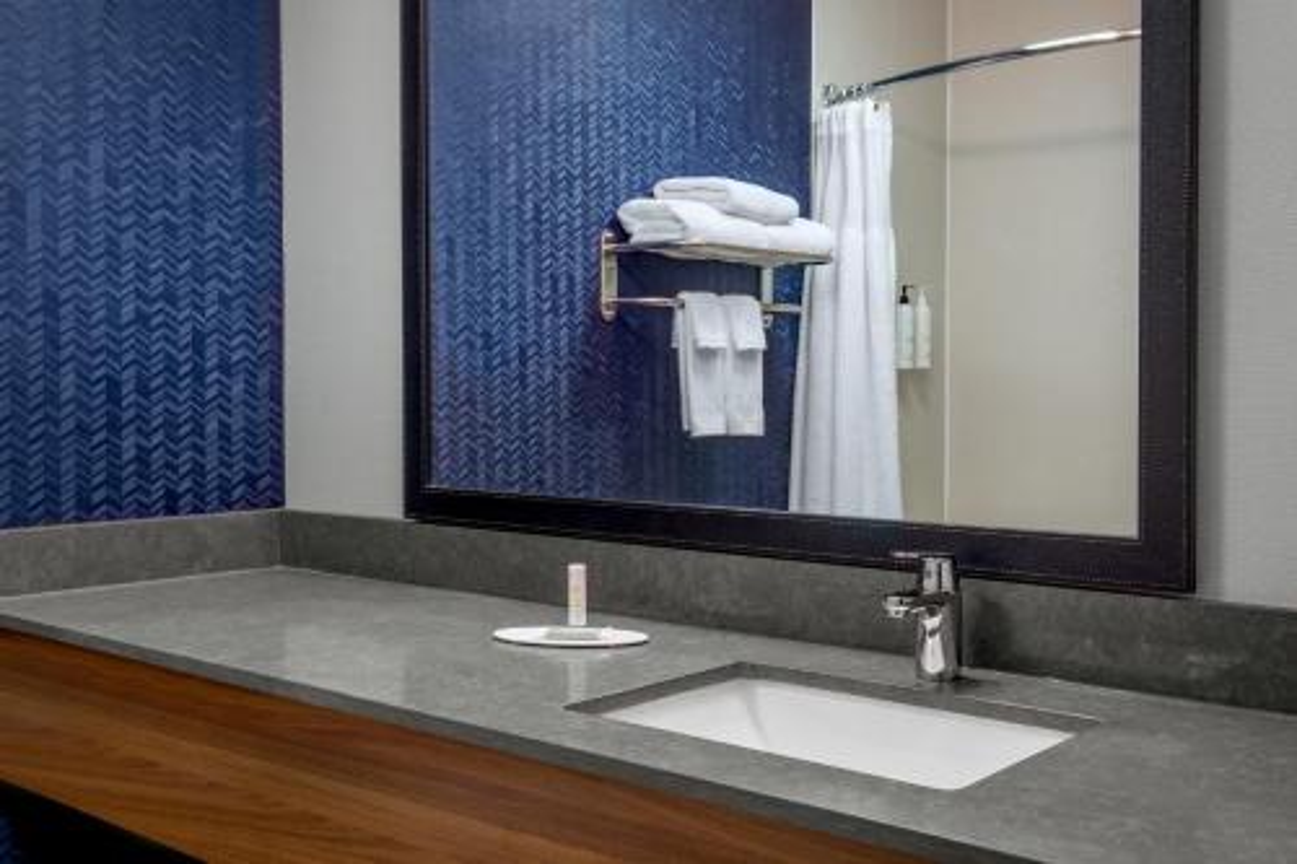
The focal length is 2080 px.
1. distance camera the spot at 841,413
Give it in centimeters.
Roughly 204.0 centimeters.
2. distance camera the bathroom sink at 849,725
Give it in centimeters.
Roughly 188.3 centimeters.
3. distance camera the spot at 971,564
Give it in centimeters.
Roughly 191.2 centimeters.
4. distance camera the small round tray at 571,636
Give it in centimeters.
Roughly 205.6 centimeters.
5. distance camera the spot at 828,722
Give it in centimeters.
Roughly 189.8 centimeters.
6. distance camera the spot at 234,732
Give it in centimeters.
Roughly 189.2 centimeters.
